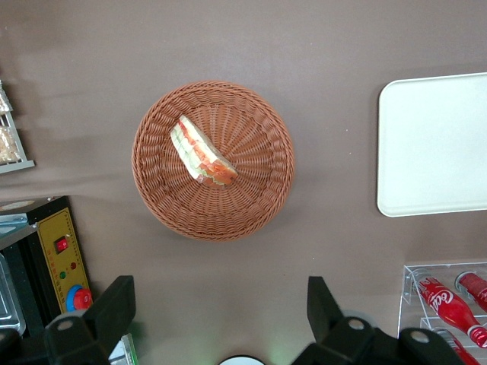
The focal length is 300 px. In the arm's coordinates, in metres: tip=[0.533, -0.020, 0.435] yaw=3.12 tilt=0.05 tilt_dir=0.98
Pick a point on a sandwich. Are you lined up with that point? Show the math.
Sandwich: pixel (202, 152)
Spot straight below the gripper: (243, 168)
Error right in the image ≈ -0.062 m
Error up in the image ≈ 0.042 m
Image right, in the arm's axes = (cos(yaw), sin(yaw)) = (cos(3.12), sin(3.12)) = (-1.000, 0.022)
Image up, in the arm's axes = (-sin(yaw), cos(yaw)) = (-0.022, -1.000)
Move = error right * image right + error up * image up = -0.062 * (-1.000, 0.022) + 0.042 * (-0.022, -1.000) = (0.061, -0.043) m
Target = tip + move = (0.533, -0.020) + (0.061, -0.043) = (0.594, -0.063) m
Length of the move = sqrt(0.061^2 + (-0.043)^2) = 0.075 m
Lined up (within 0.02 m)? 0.075 >= 0.02, so no
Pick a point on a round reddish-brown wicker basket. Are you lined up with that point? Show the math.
Round reddish-brown wicker basket: pixel (251, 205)
Spot straight below the gripper: (243, 168)
Error right in the image ≈ 0.015 m
Error up in the image ≈ -0.073 m
Image right, in the arm's axes = (cos(yaw), sin(yaw)) = (cos(3.12), sin(3.12)) = (-1.000, 0.022)
Image up, in the arm's axes = (-sin(yaw), cos(yaw)) = (-0.022, -1.000)
Move = error right * image right + error up * image up = 0.015 * (-1.000, 0.022) + (-0.073) * (-0.022, -1.000) = (-0.013, 0.073) m
Target = tip + move = (0.533, -0.020) + (-0.013, 0.073) = (0.520, 0.053) m
Length of the move = sqrt((-0.013)^2 + 0.073^2) = 0.074 m
Lined up (within 0.02 m)? 0.074 >= 0.02, so no
